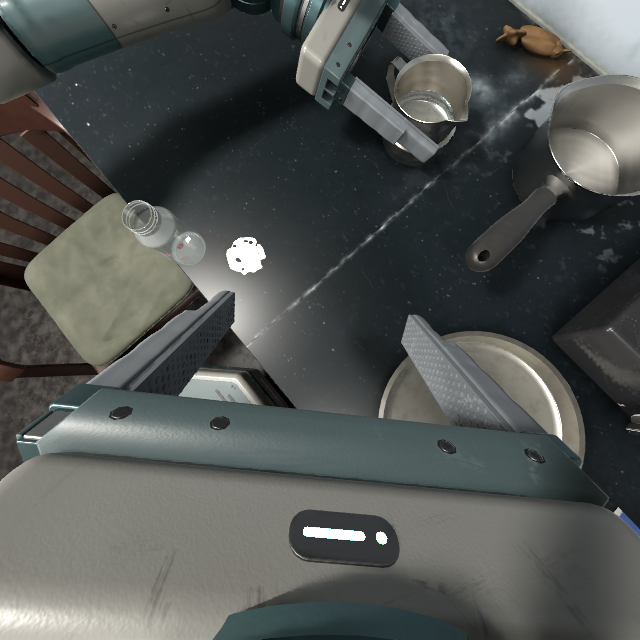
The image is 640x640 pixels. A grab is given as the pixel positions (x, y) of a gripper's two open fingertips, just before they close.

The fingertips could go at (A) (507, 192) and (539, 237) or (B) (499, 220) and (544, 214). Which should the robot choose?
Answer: A

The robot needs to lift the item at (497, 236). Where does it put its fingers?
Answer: [[507, 201], [536, 233]]

